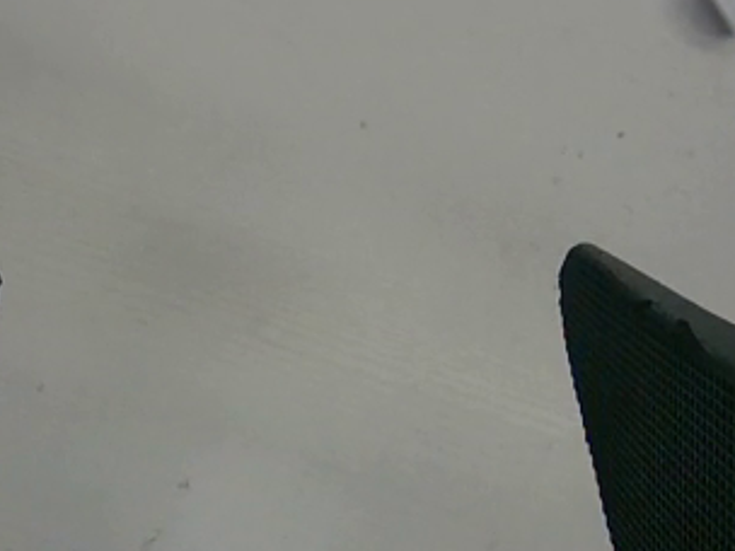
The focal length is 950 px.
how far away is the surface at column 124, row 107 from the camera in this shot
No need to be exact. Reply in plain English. That's 35 cm.
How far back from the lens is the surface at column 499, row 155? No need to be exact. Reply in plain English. It's about 39 cm away.
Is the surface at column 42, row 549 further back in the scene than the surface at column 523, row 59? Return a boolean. False
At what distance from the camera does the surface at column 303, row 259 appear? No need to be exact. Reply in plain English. 36 cm.
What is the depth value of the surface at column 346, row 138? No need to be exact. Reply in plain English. Roughly 38 cm from the viewpoint.
